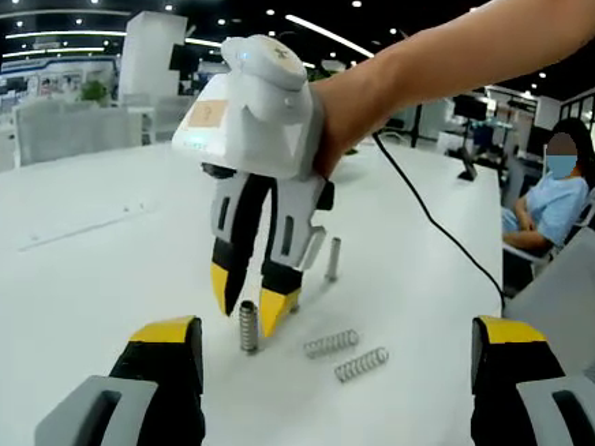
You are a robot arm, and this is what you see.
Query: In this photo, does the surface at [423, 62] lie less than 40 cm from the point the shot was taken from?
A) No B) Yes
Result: B)
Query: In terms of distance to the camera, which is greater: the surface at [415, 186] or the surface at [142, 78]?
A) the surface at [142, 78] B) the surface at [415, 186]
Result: A)
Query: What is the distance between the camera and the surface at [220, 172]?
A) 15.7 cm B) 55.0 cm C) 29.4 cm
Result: A)
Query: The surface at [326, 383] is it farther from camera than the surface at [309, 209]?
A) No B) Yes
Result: B)
